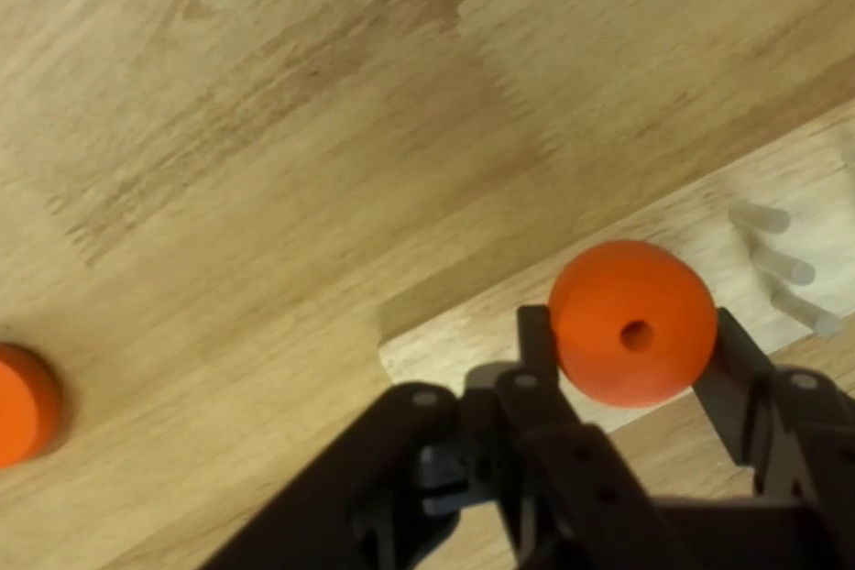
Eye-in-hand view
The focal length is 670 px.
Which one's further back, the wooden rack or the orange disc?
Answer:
wooden rack
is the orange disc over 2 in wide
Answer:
nope
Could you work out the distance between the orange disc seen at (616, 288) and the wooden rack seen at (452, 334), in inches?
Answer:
2.3
